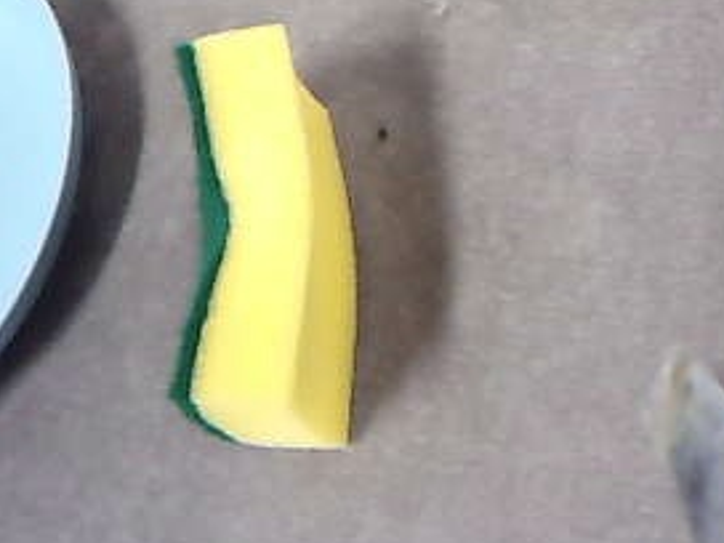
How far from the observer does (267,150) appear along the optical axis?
0.980 feet

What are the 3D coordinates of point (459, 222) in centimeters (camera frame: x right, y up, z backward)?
(2.7, 1.4, -34.1)

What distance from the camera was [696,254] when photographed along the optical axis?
1.035 feet

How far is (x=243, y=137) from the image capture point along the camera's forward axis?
300 mm

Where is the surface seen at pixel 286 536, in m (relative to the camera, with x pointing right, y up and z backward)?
(-0.021, -0.072, -0.335)

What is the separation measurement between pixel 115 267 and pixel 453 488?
0.433 feet

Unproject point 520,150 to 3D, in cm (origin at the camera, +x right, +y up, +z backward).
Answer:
(4.5, 3.4, -34.1)

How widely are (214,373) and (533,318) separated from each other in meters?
0.09

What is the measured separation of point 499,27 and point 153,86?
4.72 inches

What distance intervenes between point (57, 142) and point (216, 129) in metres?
0.11

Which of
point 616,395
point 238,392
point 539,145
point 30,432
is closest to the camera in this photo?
point 238,392

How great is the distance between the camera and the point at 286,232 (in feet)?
0.96

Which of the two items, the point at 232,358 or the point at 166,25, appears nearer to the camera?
the point at 232,358

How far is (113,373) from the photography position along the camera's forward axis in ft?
1.22

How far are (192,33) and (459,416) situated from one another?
0.531 feet

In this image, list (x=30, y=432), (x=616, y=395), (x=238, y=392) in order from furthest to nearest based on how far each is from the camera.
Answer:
(x=30, y=432), (x=616, y=395), (x=238, y=392)

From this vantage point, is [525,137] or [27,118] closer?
[525,137]

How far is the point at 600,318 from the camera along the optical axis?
32.0cm

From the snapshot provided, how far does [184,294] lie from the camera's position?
36.9 centimetres

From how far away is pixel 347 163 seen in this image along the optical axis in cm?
36.1

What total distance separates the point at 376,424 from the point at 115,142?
137 millimetres

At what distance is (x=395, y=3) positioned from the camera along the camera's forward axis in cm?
37.1
